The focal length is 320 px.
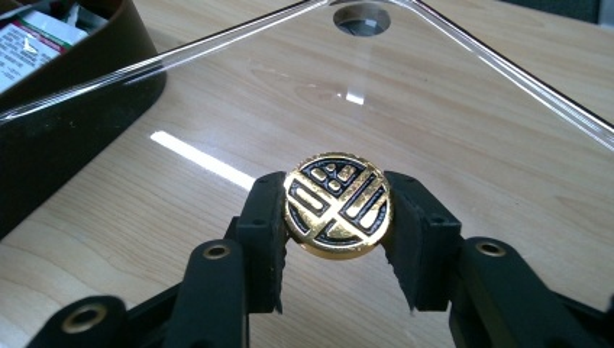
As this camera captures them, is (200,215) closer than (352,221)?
No

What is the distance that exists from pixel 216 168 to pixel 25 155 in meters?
0.099

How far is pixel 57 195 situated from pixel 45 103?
0.192 feet

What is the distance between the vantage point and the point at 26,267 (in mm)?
169

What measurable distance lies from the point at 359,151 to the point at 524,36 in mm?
188

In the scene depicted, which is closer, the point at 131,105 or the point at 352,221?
the point at 352,221

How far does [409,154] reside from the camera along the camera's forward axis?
0.203 m

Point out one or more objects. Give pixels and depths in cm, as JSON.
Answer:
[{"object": "lid", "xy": [451, 109], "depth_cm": 22.3}]

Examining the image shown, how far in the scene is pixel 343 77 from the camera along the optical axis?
24.0 cm

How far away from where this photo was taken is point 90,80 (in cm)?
17.9

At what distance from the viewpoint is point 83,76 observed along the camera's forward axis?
17.4 centimetres

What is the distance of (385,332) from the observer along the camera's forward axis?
0.151 m

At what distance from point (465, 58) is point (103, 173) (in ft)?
0.905

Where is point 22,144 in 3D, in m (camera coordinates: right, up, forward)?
(-0.148, 0.015, 0.163)

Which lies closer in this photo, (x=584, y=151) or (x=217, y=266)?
(x=217, y=266)

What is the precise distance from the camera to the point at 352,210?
8.9 centimetres

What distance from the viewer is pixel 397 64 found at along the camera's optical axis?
24.7cm

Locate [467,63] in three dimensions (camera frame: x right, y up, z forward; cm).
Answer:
(12.7, 8.7, 24.7)
